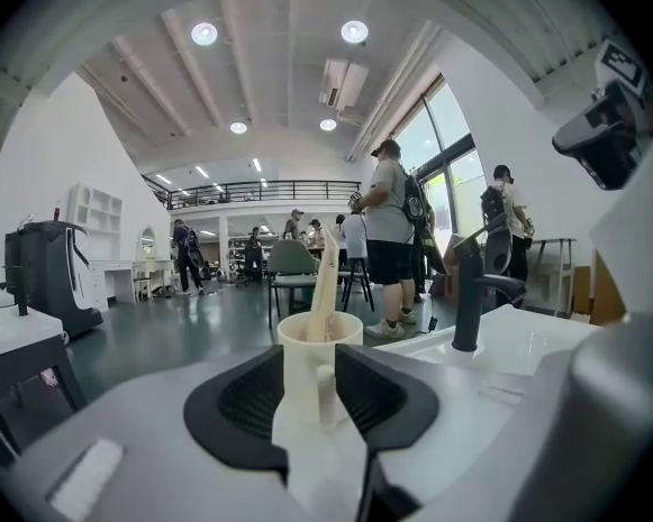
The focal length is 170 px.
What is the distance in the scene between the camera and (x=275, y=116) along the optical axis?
17.335 ft

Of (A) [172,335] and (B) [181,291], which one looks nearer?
(A) [172,335]

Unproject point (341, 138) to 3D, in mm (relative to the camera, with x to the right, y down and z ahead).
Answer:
(696, -5333, 6471)

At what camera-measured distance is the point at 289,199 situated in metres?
6.174

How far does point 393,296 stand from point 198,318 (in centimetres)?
214.6

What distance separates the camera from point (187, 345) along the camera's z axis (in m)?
1.044

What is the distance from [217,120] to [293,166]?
3618 mm

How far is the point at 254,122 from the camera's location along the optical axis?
524.0 cm

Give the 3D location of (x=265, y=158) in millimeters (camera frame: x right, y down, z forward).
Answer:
(-2501, -4341, 6261)

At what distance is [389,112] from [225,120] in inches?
237.37

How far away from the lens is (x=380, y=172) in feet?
4.085

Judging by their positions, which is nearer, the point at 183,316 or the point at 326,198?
the point at 183,316

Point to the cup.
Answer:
[319, 357]

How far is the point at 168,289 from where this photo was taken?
10.080 feet

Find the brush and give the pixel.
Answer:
[326,299]

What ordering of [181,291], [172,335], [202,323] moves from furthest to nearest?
[181,291]
[202,323]
[172,335]

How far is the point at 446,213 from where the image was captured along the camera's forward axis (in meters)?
3.214

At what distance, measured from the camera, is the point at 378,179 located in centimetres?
124.0

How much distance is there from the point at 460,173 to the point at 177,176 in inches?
386.74
